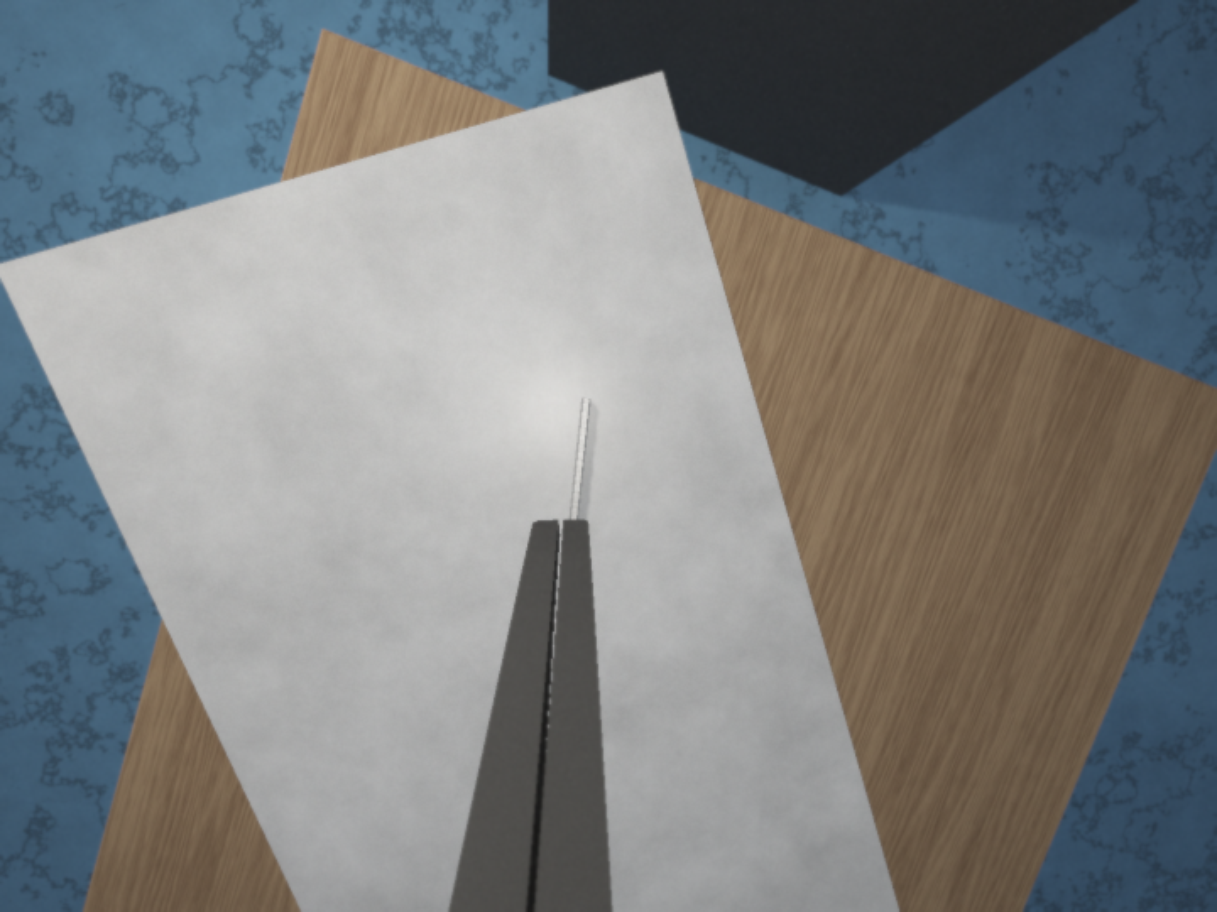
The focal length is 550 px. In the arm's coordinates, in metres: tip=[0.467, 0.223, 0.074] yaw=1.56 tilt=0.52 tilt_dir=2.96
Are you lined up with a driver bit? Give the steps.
Driver bit: pixel (580, 458)
Where the gripper would land: (553, 452)
Error right in the image ≈ 0.013 m
Error up in the image ≈ -0.003 m
Image right, in the arm's axes = (cos(yaw), sin(yaw)) = (cos(1.56), sin(1.56)) = (0.011, 1.000)
Image up, in the arm's axes = (-sin(yaw), cos(yaw)) = (-1.000, 0.011)
Move = error right × image right + error up × image up = 0.013 × (0.011, 1.000) + (-0.003) × (-1.000, 0.011) = (0.003, 0.013) m
New position = tip + move = (0.467, 0.223) + (0.003, 0.013) = (0.470, 0.236) m
Distance to move = √(0.003² + 0.013²) = 0.013 m
Lined up (within 0.02 m)? 0.013 < 0.02, so yes
